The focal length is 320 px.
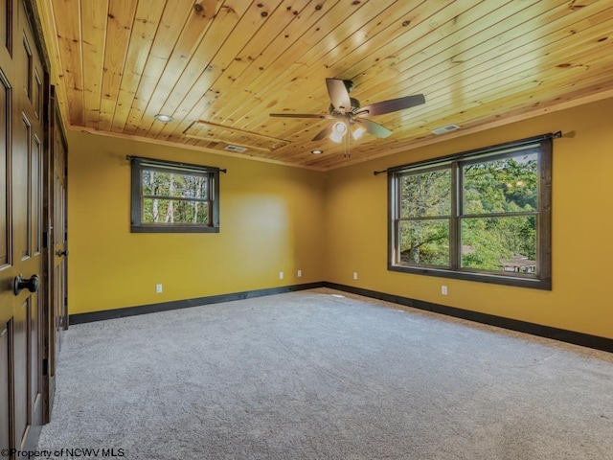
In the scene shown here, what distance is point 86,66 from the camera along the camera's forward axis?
251cm

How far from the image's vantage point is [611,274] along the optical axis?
3002 mm

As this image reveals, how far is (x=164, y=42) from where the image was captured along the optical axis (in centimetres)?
221

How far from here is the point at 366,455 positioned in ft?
5.28

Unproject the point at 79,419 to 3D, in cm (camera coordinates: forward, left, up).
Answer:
(190, 136, -114)

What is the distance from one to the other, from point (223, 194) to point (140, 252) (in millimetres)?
1478

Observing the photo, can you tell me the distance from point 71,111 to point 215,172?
192 centimetres

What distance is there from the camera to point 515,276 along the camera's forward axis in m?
3.71

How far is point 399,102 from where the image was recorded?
8.22 feet

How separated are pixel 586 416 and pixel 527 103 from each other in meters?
2.89

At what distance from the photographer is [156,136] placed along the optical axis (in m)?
4.32

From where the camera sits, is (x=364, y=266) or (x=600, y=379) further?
(x=364, y=266)

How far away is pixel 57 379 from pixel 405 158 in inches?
186

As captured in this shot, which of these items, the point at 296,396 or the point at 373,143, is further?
the point at 373,143

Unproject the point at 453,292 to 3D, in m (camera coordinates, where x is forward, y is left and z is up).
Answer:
(4.23, -1.96, -0.84)

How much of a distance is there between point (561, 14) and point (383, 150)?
124 inches

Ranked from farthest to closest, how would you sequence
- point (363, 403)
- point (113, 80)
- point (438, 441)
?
point (113, 80) > point (363, 403) > point (438, 441)

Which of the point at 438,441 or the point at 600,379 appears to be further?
the point at 600,379

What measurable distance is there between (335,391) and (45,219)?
6.89ft

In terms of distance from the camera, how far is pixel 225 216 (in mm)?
5059

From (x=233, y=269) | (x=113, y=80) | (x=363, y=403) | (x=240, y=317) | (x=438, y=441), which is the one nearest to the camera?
(x=438, y=441)

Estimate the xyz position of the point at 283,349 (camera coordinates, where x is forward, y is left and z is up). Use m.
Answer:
(3.04, 0.22, -1.14)

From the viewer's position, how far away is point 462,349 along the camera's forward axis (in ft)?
9.97
